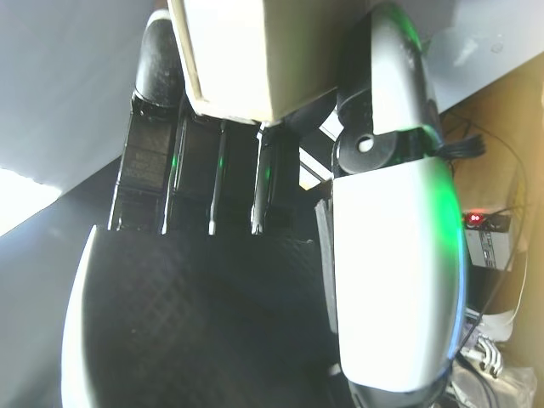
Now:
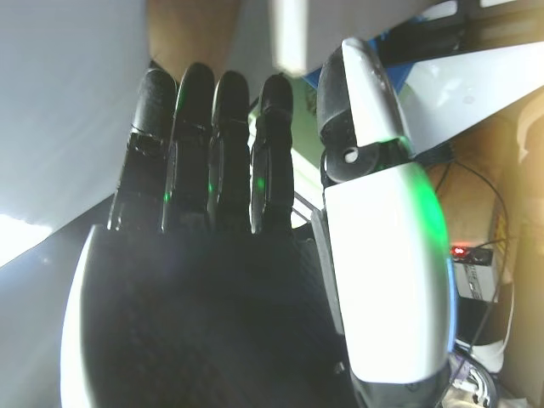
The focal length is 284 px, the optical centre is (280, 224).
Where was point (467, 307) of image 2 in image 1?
[479, 276]
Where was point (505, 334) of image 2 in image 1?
[516, 303]
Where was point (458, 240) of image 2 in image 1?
[475, 207]
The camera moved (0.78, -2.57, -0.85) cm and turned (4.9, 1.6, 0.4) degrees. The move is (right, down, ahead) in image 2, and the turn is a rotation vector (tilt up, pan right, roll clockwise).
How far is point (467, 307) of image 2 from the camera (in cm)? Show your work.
In image 1: (479, 276)
Lens distortion: small
Corrected for the turn = (479, 276) rotated by (-4.9, -1.6, -0.4) degrees = (471, 299)
Shift in y = 299 - 307 = -8 px, too small to triangulate
Depth by eye ~ 75.7 cm
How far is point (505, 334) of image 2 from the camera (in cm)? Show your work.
In image 1: (516, 303)
Lens distortion: too large to triangulate
Depth by eye ~ 76.1 cm
